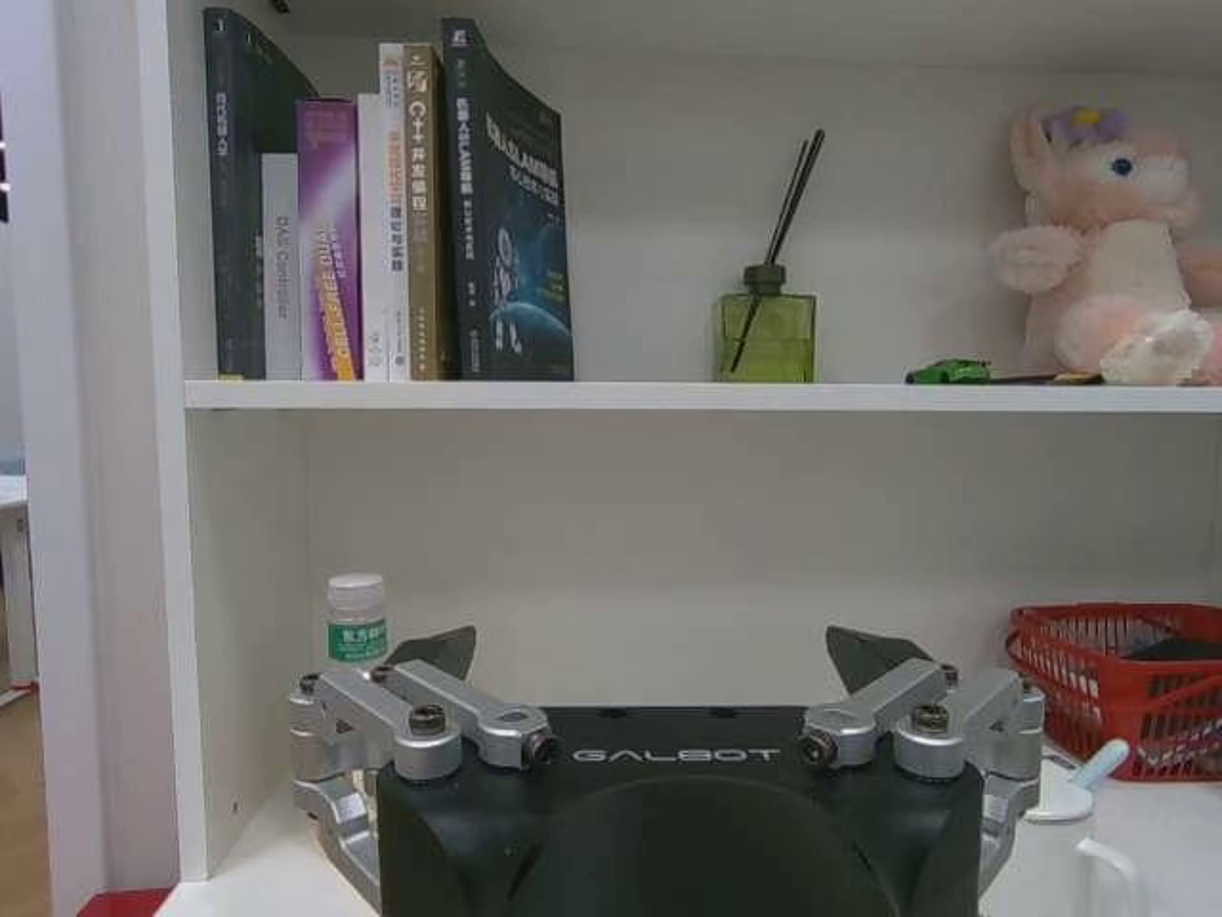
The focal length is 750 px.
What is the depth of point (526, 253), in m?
0.632
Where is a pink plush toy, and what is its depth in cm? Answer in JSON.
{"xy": [1121, 295], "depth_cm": 65.2}
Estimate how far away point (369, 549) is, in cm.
74.5
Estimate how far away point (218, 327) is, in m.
0.537
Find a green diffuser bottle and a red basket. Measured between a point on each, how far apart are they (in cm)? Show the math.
Green diffuser bottle: at (766, 348), depth ≈ 72.3 cm
Red basket: at (1072, 648), depth ≈ 68.0 cm
Gap in the image plane ≈ 38.9 cm
Depth gap = 72.3 - 68.0 = 4.3 cm
Distance = sqrt(gap in the image plane^2 + depth gap^2) = sqrt(38.9^2 + 4.3^2) = 39.1 cm
